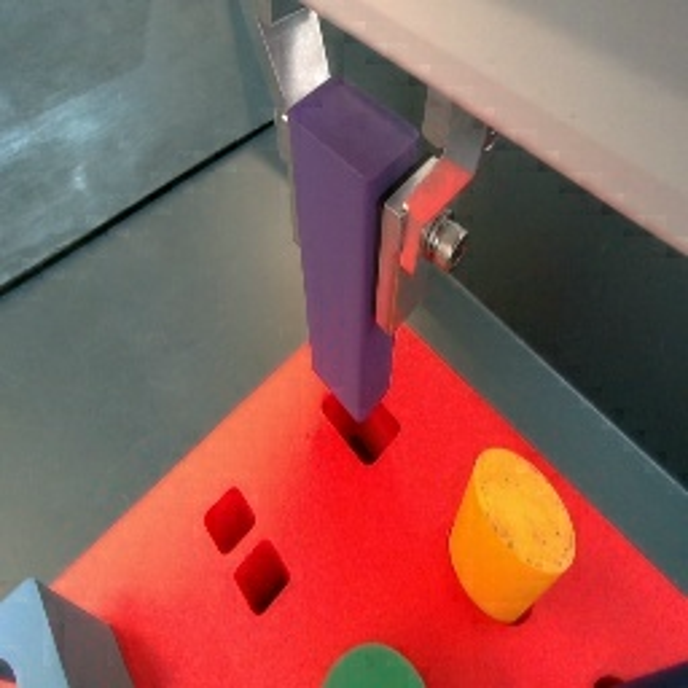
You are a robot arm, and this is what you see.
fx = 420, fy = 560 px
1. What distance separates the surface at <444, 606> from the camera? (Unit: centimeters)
16.5 centimeters.
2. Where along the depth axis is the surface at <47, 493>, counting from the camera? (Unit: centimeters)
25.3 centimeters.
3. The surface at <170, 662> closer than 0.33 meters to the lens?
Yep.
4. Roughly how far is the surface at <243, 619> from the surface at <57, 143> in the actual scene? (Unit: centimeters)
34.0 centimeters.
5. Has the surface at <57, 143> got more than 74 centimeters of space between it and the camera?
Nope.
